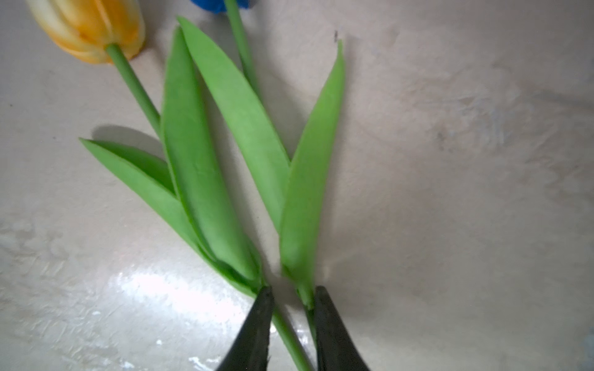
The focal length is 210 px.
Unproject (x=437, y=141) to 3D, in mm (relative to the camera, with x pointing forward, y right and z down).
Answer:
(95, 65, -18)

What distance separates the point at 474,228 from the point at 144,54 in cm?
17.2

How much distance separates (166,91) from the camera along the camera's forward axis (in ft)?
0.283

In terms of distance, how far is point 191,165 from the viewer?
0.283 feet

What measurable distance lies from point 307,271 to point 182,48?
0.105 meters

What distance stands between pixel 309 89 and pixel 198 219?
7.2 centimetres

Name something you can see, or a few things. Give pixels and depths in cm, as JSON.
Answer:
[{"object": "yellow tulip", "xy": [87, 28], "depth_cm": 7.7}]

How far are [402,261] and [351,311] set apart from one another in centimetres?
3.3

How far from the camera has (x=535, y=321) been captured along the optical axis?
0.322 ft

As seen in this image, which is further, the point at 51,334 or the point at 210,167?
the point at 51,334

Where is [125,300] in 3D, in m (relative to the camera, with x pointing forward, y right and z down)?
(0.107, -0.087, 0.057)

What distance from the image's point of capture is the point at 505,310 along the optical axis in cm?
9.8

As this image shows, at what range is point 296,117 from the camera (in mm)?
97

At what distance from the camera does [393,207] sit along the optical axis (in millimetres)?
98

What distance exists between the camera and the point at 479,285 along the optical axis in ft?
0.322

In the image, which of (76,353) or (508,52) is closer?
(508,52)

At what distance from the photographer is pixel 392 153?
0.316 feet
